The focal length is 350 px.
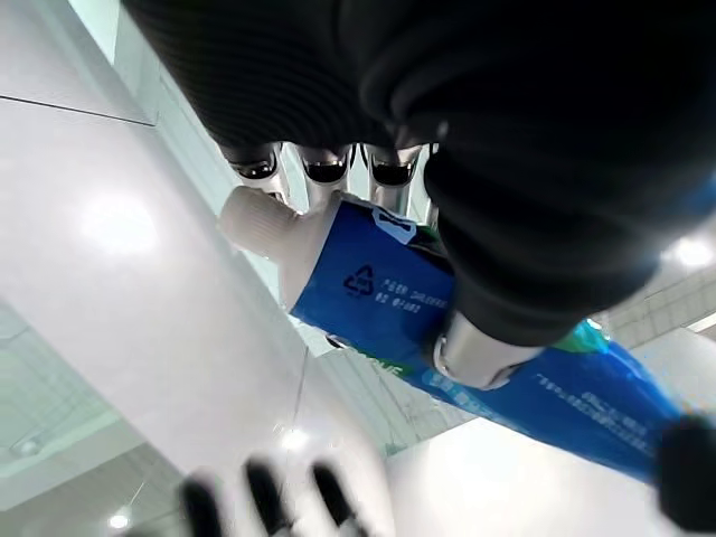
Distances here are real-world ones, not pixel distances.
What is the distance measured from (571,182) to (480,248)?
0.02 metres

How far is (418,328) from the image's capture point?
0.365ft

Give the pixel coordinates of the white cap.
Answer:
[252,219]

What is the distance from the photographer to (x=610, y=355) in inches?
4.68

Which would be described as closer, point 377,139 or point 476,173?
point 476,173

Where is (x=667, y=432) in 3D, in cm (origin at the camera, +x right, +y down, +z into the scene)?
(10.4, 4.9, 11.9)

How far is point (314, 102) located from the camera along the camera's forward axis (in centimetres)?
7.0

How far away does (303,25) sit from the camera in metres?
0.06

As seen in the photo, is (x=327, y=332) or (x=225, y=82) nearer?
(x=225, y=82)

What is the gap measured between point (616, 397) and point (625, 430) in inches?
0.51

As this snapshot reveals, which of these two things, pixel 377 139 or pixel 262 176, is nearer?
pixel 377 139

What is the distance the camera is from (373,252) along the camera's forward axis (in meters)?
0.11

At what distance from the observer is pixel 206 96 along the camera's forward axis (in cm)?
6.9

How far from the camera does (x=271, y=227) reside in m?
0.12

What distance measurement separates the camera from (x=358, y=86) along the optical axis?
6.1cm

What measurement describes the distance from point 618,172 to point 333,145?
0.06 m

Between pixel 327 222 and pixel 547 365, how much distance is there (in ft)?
0.28

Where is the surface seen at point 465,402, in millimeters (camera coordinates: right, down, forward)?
(37, 42, 129)
